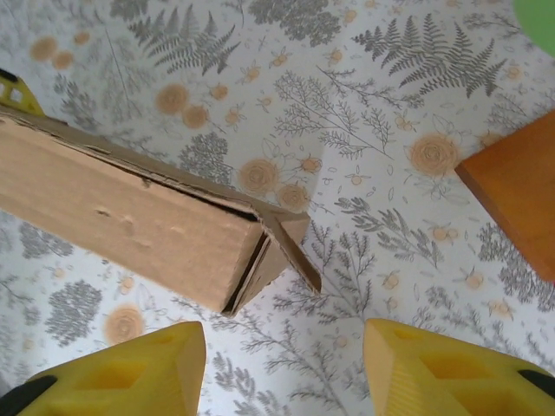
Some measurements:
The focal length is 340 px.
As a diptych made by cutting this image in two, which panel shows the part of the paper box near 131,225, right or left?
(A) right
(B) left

B

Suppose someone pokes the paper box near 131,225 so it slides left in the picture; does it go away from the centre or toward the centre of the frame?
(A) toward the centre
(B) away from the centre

B

